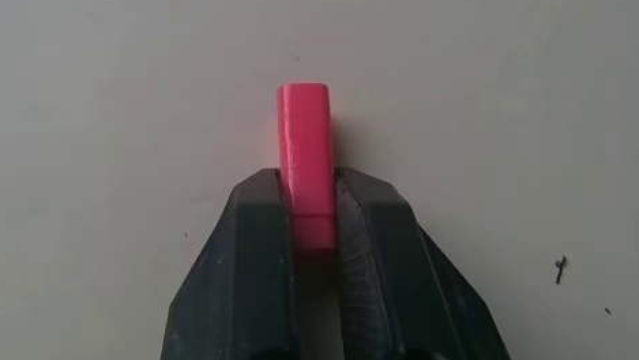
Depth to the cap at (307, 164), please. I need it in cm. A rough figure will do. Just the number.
9
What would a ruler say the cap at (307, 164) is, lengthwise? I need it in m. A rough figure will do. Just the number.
0.03
